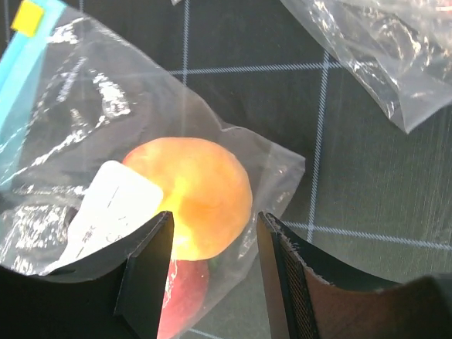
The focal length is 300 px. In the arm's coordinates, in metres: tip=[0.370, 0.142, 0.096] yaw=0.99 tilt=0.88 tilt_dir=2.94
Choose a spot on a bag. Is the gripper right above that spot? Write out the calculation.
Bag: at (89, 135)
Spot straight below the gripper: (245, 208)
Gap right in the picture ≈ -0.165 m
Gap up in the picture ≈ 0.053 m
Picture right, in the arm's axes = (cos(yaw), sin(yaw)) = (cos(0.99), sin(0.99)) = (0.549, 0.836)
Picture up, in the arm's axes = (-sin(yaw), cos(yaw)) = (-0.836, 0.549)
Move = gap right × picture right + gap up × picture up = -0.165 × (0.549, 0.836) + 0.053 × (-0.836, 0.549) = (-0.135, -0.109) m
Target = tip + move = (0.370, 0.142) + (-0.135, -0.109) = (0.235, 0.033) m
Length of the move = √((-0.135)² + (-0.109)²) = 0.174 m
Lined up (within 0.02 m)? 0.174 ≥ 0.02, so no
